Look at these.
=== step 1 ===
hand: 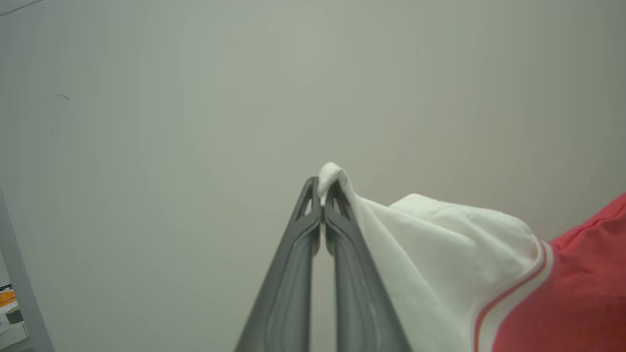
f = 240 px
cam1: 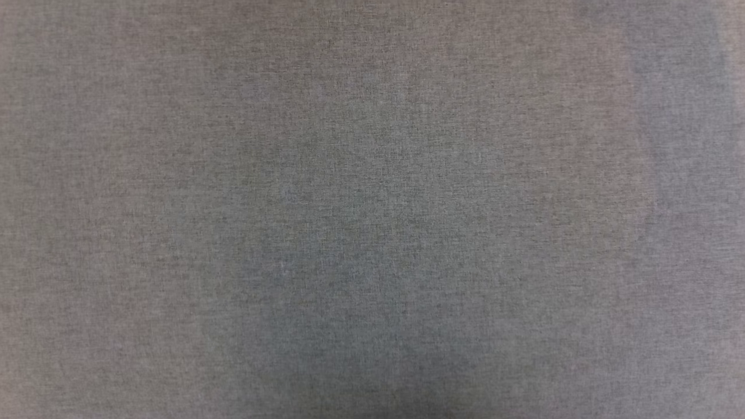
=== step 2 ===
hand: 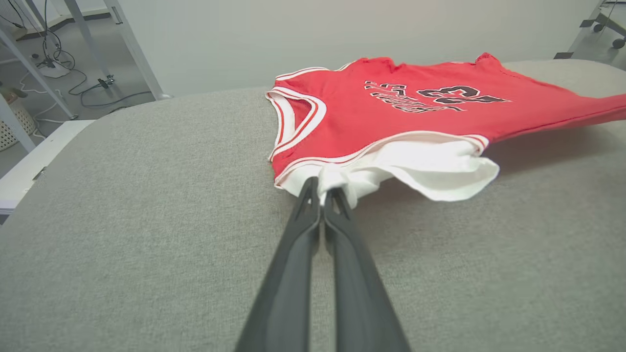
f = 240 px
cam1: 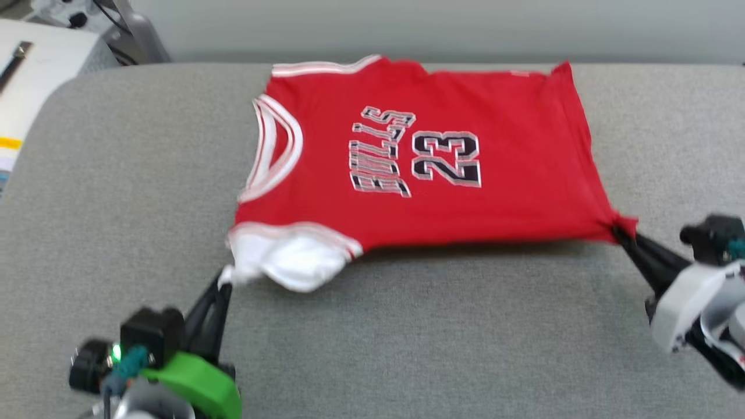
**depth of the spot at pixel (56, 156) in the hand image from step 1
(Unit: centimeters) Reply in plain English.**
Looks like 28.2 cm.

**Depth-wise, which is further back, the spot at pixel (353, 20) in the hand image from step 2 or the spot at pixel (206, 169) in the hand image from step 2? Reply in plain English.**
The spot at pixel (353, 20) in the hand image from step 2.

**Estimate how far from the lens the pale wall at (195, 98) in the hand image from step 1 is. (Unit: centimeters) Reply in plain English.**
I'd estimate 30.9 cm.

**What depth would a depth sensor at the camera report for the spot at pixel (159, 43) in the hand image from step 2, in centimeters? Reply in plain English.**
Maybe 54.8 cm.

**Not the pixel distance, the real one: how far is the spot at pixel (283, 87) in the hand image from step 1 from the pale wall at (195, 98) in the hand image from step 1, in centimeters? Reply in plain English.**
About 12.9 cm.

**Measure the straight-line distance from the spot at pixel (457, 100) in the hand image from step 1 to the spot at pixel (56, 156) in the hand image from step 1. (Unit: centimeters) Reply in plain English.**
About 58.0 cm.

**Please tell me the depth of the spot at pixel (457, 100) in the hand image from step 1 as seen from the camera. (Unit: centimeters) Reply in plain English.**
Somewhere near 39.3 cm.

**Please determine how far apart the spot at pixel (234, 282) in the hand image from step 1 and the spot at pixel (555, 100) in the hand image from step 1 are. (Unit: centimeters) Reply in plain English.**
roughly 60.6 cm

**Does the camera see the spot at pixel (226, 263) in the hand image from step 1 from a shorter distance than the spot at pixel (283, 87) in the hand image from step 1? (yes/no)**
yes

